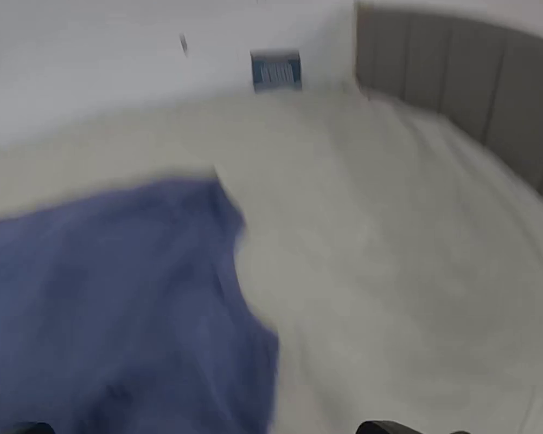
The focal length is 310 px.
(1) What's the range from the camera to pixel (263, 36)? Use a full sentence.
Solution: From where the picture was taken, pixel (263, 36) is about 100.6 cm away.
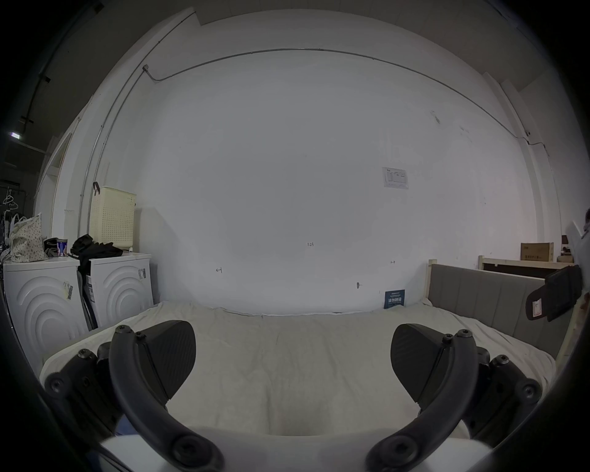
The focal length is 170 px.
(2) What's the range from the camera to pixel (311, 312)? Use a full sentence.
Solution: From where the picture was taken, pixel (311, 312) is about 114.1 cm away.
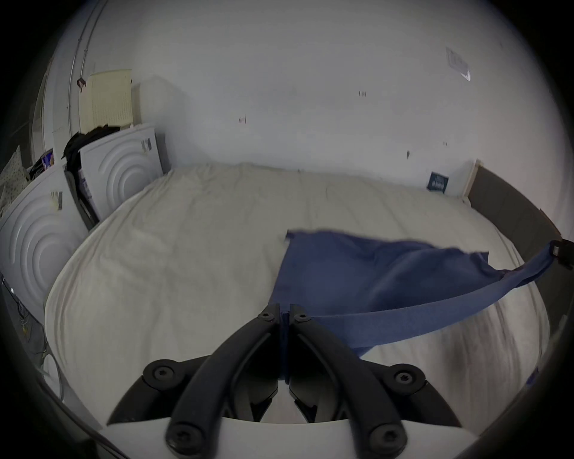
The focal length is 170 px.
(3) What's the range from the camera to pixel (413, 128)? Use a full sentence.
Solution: From where the picture was taken, pixel (413, 128) is about 68.3 cm away.
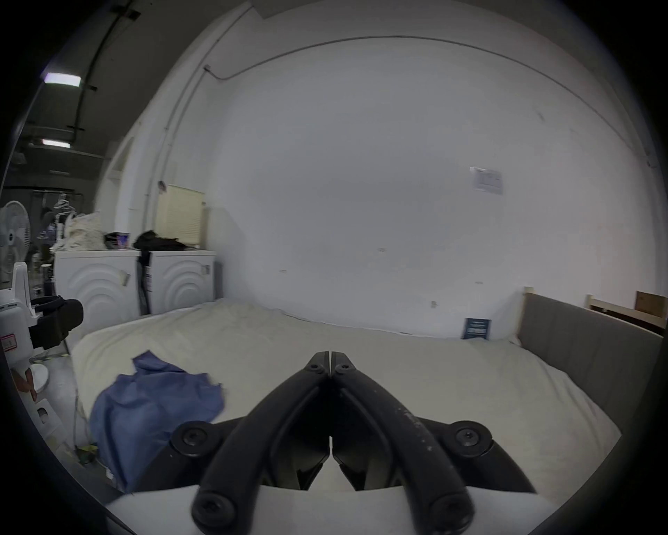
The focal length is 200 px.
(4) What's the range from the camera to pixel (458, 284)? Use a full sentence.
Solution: From where the picture was taken, pixel (458, 284) is about 100.6 cm away.
